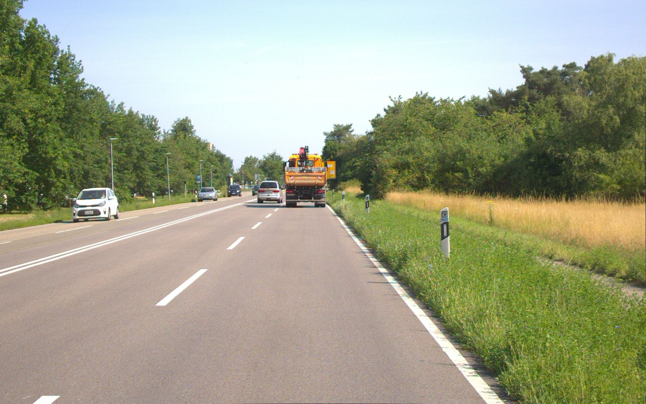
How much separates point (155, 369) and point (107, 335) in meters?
2.37

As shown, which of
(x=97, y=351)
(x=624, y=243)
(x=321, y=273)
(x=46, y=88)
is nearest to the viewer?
(x=97, y=351)

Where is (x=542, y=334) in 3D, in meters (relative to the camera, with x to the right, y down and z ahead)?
(1.75, 1.07, 9.11)

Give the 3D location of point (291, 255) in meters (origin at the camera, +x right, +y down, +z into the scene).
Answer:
(-0.64, 1.22, 24.70)

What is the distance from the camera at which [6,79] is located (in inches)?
2411

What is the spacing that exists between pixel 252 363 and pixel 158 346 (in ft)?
4.85

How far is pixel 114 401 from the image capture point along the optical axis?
8115mm

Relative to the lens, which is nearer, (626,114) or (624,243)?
(624,243)

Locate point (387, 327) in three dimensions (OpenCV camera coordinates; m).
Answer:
(0.72, 1.39, 12.42)

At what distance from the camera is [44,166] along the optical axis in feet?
246

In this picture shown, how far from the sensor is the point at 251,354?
10359 mm

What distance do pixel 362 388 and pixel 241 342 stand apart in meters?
2.69

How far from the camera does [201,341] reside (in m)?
11.2

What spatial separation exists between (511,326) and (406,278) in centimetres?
912

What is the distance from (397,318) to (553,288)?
2.09 metres

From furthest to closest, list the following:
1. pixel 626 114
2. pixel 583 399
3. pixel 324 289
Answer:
pixel 626 114 > pixel 324 289 > pixel 583 399

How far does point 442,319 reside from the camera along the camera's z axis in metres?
12.9

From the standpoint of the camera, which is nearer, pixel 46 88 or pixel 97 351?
pixel 97 351

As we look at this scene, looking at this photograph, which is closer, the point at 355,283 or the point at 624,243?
the point at 355,283

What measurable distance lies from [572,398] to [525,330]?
1648mm

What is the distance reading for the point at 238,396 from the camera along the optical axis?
838 centimetres

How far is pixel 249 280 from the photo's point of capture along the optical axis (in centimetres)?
1805

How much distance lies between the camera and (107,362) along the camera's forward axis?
391 inches
